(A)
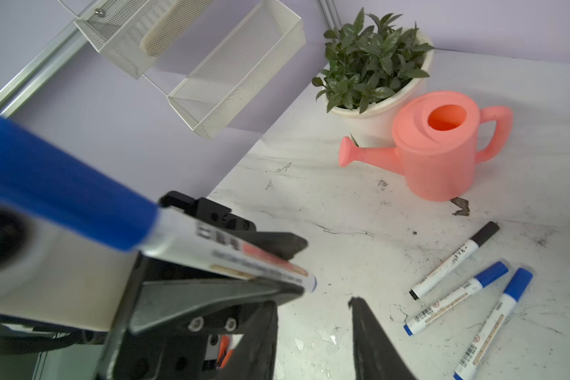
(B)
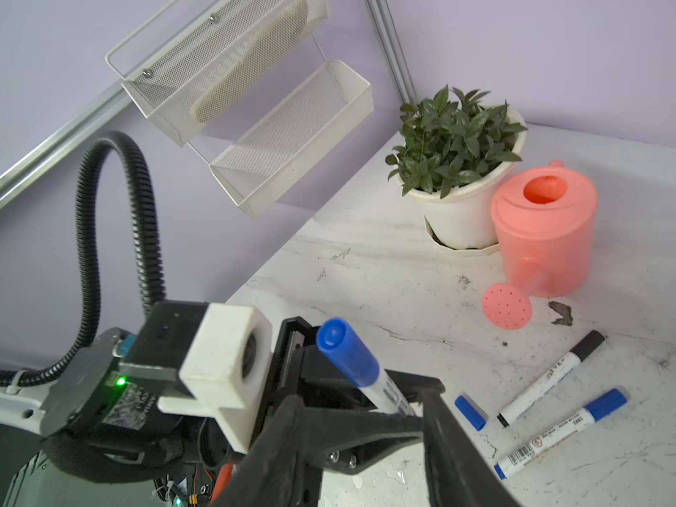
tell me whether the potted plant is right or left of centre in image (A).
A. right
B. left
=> A
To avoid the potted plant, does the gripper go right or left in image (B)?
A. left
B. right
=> A
